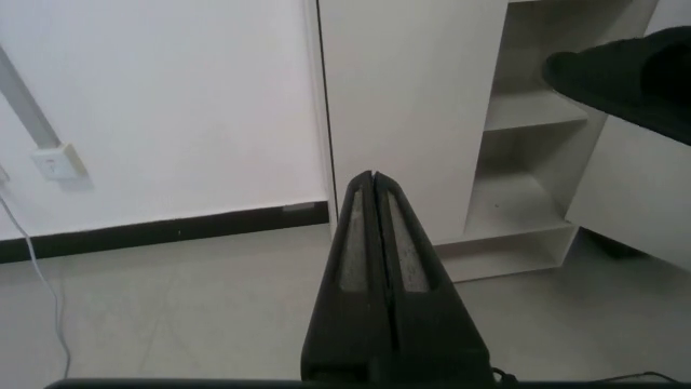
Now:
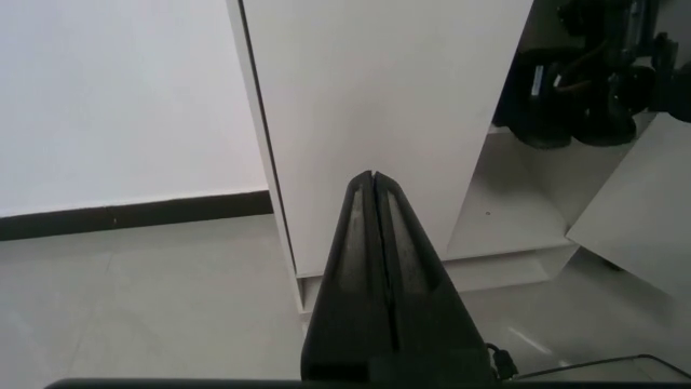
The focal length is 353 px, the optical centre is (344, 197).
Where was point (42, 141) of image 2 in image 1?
[138, 162]
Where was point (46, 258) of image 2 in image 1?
[125, 265]
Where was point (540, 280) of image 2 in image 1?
[548, 265]
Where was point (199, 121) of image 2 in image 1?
[260, 143]
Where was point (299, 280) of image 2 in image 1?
hidden
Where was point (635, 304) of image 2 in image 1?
[633, 280]
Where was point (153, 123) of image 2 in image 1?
[225, 145]
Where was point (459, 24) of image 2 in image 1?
[462, 46]
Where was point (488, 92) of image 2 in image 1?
[486, 92]
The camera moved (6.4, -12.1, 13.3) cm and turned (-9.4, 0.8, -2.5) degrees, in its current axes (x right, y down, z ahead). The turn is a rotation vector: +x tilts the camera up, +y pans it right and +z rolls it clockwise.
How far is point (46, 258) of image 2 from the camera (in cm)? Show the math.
Same point in image 1: (125, 265)
Lens distortion: small
Without the rotation = (125, 265) rotated by (9.4, -0.8, 2.5) degrees = (120, 197)
Parallax in x = 120 − 46 = 74 px
Pixels from centre = 120 − 344 = -224 px
Depth = (focal length × move right − pixels from centre × move ahead) ÷ parallax = (353 × 6.4 − (-224) × 13.3) ÷ 74 = (2259.2 − (-2979.2)) ÷ 74 = 5238.4 ÷ 74 = 70.8 cm
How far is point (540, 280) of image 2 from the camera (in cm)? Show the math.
Same point in image 1: (548, 265)
Lens distortion: small
Without the rotation = (548, 265) rotated by (9.4, -0.8, 2.5) degrees = (536, 214)
Parallax in y = 214 − 280 = -66 px
Pixels from centre = 214 − 197 = 17 px
Depth = (focal length × move down − pixels from centre × move ahead) ÷ parallax = (353 × (-12.1) − 17 × 13.3) ÷ (-66) = (-4271.3 − 226.1) ÷ (-66) = -4497.4 ÷ (-66) = 68.1 cm
